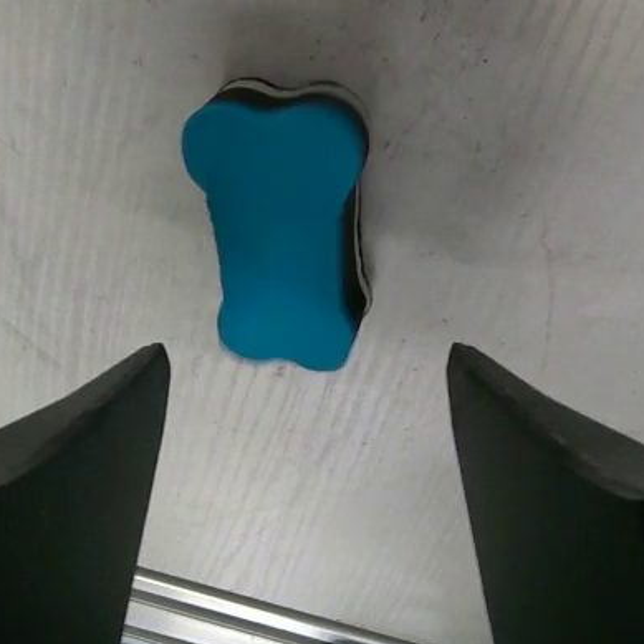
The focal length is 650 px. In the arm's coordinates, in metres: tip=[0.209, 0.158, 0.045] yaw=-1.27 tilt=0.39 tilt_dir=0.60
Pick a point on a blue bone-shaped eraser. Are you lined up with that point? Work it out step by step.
Blue bone-shaped eraser: at (277, 239)
Spot straight below the gripper: (316, 314)
Offset right in the picture ~ -0.010 m
Offset up in the picture ~ 0.022 m
Picture right, in the arm's axes = (cos(yaw), sin(yaw)) = (cos(-1.27), sin(-1.27)) = (0.296, -0.955)
Picture up, in the arm's axes = (-sin(yaw), cos(yaw)) = (0.955, 0.296)
Move = offset right * picture right + offset up * picture up = -0.010 * (0.296, -0.955) + 0.022 * (0.955, 0.296) = (0.018, 0.016) m
Goal = tip + move = (0.209, 0.158) + (0.018, 0.016) = (0.227, 0.174) m
Distance to move = sqrt(0.018**2 + 0.016**2) = 0.024 m
Lined up (within 0.02 m)? 0.024 >= 0.02, so no
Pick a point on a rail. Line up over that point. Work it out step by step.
Rail: at (277, 626)
Spot straight below the gripper: (316, 314)
Offset right in the picture ~ -0.021 m
Offset up in the picture ~ -0.175 m
Picture right, in the arm's axes = (cos(yaw), sin(yaw)) = (cos(-1.27), sin(-1.27)) = (0.296, -0.955)
Picture up, in the arm's axes = (-sin(yaw), cos(yaw)) = (0.955, 0.296)
Move = offset right * picture right + offset up * picture up = -0.021 * (0.296, -0.955) + (-0.175) * (0.955, 0.296) = (-0.173, -0.032) m
Goal = tip + move = (0.209, 0.158) + (-0.173, -0.032) = (0.036, 0.126) m
Distance to move = sqrt((-0.173)**2 + (-0.032)**2) = 0.176 m
Already lined up (within 0.02 m)? 0.176 >= 0.02, so no
